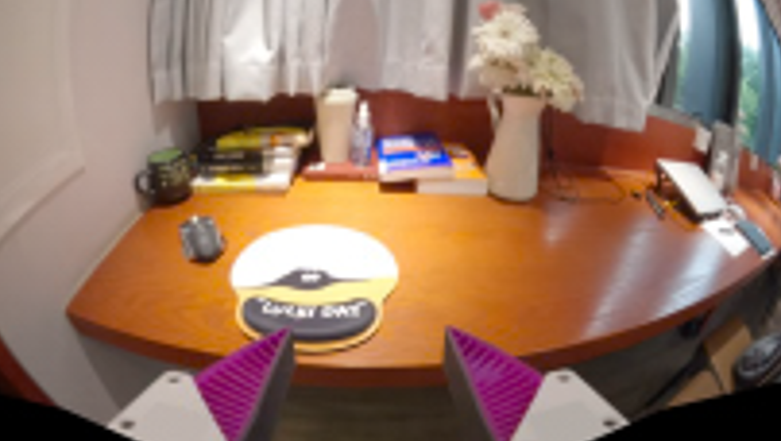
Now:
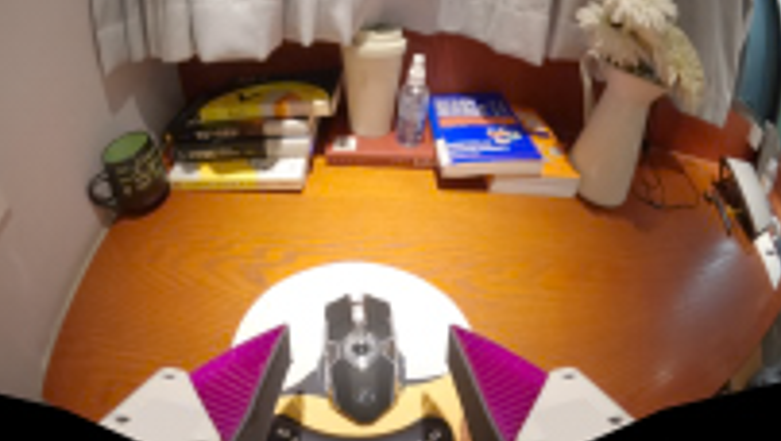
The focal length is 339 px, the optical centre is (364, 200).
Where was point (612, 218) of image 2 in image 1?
[520, 208]
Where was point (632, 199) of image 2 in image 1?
[542, 196]
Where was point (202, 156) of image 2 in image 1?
[218, 170]
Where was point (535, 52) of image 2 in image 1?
[440, 92]
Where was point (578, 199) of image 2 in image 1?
[489, 196]
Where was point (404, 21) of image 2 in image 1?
[356, 81]
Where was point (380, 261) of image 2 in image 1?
[335, 226]
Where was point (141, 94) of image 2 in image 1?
[173, 127]
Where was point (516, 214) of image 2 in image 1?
[435, 204]
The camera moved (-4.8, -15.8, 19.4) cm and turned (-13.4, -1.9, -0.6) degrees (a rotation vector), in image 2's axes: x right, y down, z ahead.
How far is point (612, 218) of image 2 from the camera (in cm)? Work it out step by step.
In image 1: (520, 208)
Lens distortion: too large to triangulate
Depth ≈ 42.2 cm
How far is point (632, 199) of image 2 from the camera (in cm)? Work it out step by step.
In image 1: (542, 196)
Lens distortion: too large to triangulate
Depth ≈ 45.7 cm
